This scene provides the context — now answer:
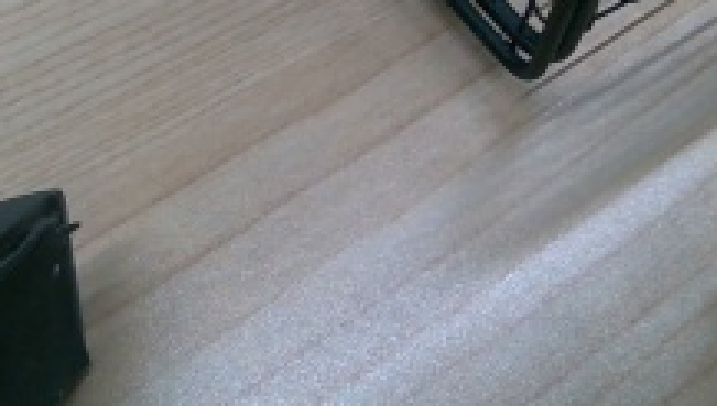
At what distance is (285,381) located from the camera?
9.6 centimetres

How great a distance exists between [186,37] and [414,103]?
40 millimetres

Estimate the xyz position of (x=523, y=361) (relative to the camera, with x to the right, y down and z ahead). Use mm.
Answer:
(22, 21, 97)

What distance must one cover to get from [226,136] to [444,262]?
0.04 m

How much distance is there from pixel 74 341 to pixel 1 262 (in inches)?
0.84

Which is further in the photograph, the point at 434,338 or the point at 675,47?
the point at 675,47

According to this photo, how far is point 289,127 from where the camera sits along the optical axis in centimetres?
11.2

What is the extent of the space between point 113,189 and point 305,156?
0.03 metres

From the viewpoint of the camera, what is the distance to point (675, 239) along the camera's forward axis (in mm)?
104

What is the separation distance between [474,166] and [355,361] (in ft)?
0.11

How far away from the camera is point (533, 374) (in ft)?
0.32

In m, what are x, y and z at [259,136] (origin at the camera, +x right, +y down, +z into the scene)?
(-0.015, -0.010, 0.111)

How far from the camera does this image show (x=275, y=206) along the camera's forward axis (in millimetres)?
106

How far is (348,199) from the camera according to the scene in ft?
0.35

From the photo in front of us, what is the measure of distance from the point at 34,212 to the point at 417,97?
61 mm

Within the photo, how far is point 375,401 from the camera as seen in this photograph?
0.312ft

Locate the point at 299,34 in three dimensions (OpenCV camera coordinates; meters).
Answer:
(-0.010, -0.028, 0.119)

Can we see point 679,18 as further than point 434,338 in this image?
Yes

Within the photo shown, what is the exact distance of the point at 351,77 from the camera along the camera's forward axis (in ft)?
0.38

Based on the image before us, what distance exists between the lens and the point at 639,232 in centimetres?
10.5
